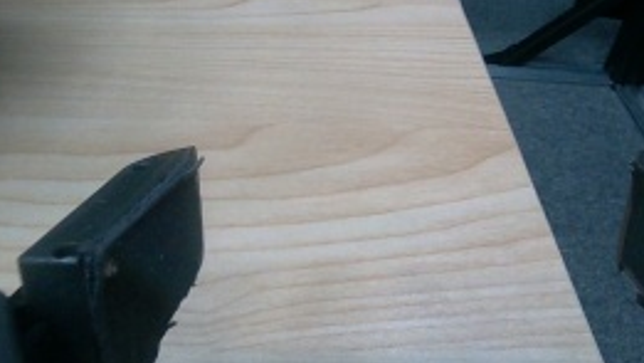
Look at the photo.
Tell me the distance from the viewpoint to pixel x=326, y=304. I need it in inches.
5.7 in
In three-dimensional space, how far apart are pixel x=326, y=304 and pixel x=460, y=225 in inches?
2.0 in
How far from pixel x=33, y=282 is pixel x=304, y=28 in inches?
7.9 in
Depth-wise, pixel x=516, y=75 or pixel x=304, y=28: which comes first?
pixel x=304, y=28
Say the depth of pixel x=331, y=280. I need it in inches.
5.9 in
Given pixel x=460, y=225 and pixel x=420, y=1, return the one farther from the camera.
pixel x=420, y=1
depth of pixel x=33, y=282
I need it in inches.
2.5 in
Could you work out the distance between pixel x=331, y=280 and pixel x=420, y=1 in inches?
7.0 in
